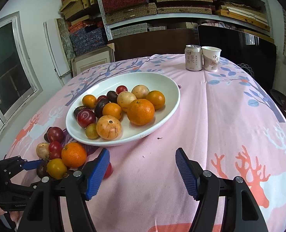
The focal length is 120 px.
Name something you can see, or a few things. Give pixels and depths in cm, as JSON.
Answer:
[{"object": "can", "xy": [193, 58], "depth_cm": 34.8}, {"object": "paper cup", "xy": [211, 59], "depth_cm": 32.0}]

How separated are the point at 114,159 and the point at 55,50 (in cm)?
161.1

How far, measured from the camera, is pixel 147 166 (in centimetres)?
15.6

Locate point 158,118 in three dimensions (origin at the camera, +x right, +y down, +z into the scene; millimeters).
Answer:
(28, 5, 212)

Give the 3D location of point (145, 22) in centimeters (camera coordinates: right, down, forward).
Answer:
(2.8, -98.9, 98.4)

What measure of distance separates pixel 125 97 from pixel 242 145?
0.222 meters

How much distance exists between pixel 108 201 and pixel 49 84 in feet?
4.952

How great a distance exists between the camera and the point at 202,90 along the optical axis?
269 millimetres

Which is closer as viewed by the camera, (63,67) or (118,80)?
(118,80)

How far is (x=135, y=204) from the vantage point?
0.375ft

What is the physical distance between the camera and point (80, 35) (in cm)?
114.0

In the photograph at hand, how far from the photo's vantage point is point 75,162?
0.507 feet

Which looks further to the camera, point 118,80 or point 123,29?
point 123,29

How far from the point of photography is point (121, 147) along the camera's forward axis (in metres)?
0.191

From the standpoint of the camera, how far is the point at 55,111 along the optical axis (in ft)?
1.107

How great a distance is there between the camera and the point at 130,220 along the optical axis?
0.098 metres

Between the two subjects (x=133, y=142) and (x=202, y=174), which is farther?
(x=133, y=142)

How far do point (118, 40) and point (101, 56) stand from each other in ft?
0.850
